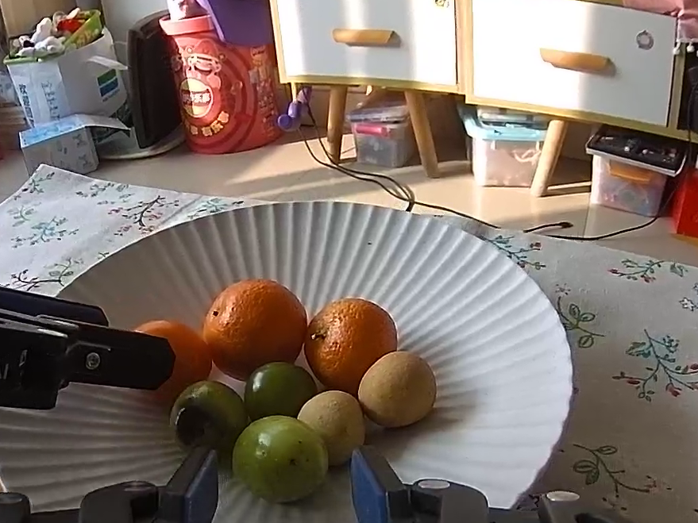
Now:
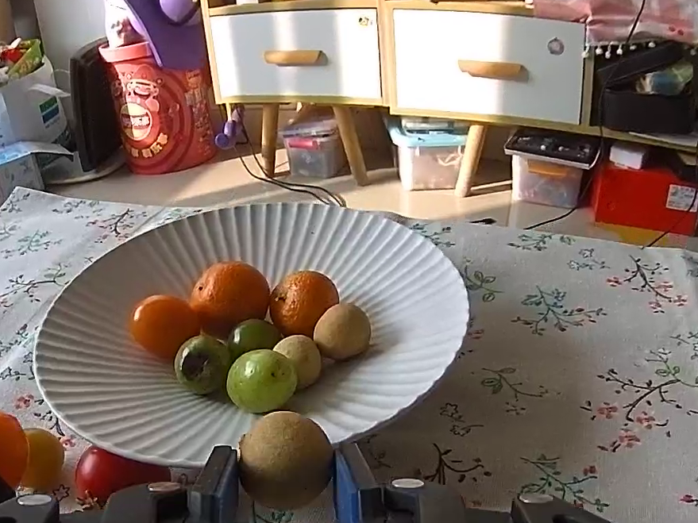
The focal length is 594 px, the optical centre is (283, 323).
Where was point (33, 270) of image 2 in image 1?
[39, 265]
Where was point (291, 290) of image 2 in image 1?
[332, 325]
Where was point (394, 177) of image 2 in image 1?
[466, 171]
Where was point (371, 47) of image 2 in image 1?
[447, 29]
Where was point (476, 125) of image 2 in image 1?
[556, 120]
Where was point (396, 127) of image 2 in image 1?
[471, 117]
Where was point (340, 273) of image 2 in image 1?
[402, 299]
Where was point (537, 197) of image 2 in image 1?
[618, 202]
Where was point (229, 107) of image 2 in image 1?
[295, 87]
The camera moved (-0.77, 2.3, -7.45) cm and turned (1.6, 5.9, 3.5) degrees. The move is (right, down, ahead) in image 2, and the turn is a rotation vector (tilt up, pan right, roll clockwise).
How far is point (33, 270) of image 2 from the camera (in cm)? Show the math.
In image 1: (39, 265)
Lens distortion: too large to triangulate
Estimated depth ≈ 41.9 cm
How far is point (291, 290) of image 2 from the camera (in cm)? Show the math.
In image 1: (332, 325)
Lens distortion: small
Corrected for the turn = (332, 325) rotated by (-1.6, -5.9, -3.5) degrees = (271, 340)
Parallax in y = 340 − 290 = 50 px
Pixels from centre = 340 − 323 = 17 px
Depth = (focal length × move down − pixels from centre × move ahead) ÷ parallax = (594 × 2.3 − 17 × (-7.45)) ÷ 50 = (1366.2 − (-126.65)) ÷ 50 = 1492.85 ÷ 50 = 29.9 cm
